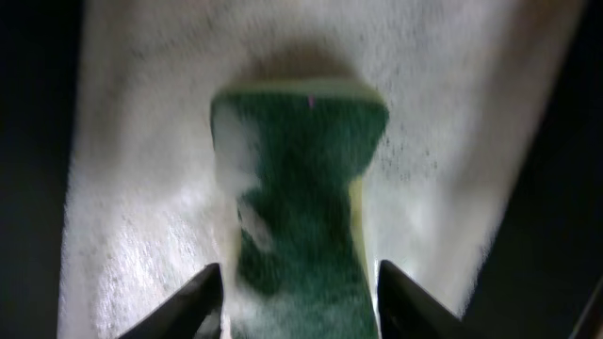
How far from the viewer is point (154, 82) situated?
0.116 metres

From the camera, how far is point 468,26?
0.370 feet

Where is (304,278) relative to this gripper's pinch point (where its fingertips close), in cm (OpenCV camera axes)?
(0.2, 0.1, 0.4)

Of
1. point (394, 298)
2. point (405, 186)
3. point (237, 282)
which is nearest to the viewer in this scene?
point (394, 298)

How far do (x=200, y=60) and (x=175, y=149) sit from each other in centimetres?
3.6

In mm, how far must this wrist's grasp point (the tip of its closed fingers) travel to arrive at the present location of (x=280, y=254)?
9

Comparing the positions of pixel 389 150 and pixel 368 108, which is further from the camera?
pixel 389 150

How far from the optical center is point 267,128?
87mm

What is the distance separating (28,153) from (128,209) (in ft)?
0.126

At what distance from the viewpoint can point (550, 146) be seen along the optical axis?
11.5 cm

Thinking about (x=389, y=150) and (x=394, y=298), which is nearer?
(x=394, y=298)

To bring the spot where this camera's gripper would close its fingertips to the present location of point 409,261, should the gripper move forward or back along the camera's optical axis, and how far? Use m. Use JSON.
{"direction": "forward", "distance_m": 0.039}

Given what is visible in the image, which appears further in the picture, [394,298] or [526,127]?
[526,127]

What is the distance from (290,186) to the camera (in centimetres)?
9.2

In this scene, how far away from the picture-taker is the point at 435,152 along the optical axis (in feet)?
0.404

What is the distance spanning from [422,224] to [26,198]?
0.153 metres

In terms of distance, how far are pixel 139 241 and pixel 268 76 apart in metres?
0.088

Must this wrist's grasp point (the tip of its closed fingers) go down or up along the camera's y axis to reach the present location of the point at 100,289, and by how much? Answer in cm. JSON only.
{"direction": "down", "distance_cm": 1.9}

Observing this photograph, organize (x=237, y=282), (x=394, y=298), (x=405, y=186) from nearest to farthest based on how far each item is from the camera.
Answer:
(x=394, y=298) < (x=237, y=282) < (x=405, y=186)

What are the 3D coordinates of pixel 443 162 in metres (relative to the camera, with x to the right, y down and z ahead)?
(0.058, -0.003, 0.124)

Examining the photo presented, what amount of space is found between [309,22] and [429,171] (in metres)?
0.075

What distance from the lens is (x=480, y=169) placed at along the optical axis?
0.410 feet

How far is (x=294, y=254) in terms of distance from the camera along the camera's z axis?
9.7 cm

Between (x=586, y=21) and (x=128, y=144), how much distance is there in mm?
178

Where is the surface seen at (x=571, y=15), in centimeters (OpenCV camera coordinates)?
(9.9, -5.7, 11.2)

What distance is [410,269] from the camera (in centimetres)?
13.5

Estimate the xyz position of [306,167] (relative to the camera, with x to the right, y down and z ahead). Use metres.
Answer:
(0.001, -0.001, 0.090)
